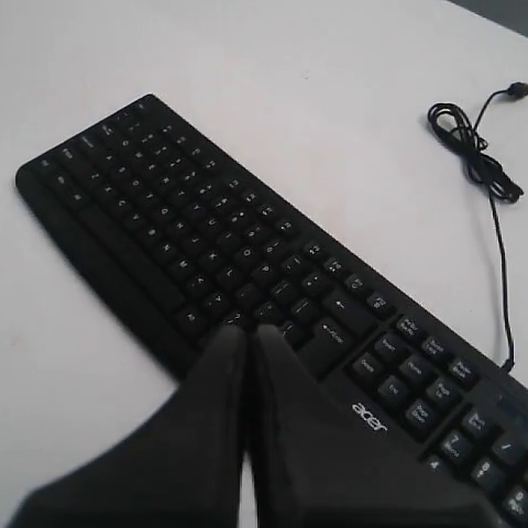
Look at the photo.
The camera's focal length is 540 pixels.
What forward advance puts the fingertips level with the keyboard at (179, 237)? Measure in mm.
262
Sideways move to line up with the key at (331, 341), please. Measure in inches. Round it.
right: 2
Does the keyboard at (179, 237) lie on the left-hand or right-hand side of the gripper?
left
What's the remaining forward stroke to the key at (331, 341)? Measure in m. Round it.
0.19
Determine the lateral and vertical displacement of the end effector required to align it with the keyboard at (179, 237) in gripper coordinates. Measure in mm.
left: 41 and down: 58
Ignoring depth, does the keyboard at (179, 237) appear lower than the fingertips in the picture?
no
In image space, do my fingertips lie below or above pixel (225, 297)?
below
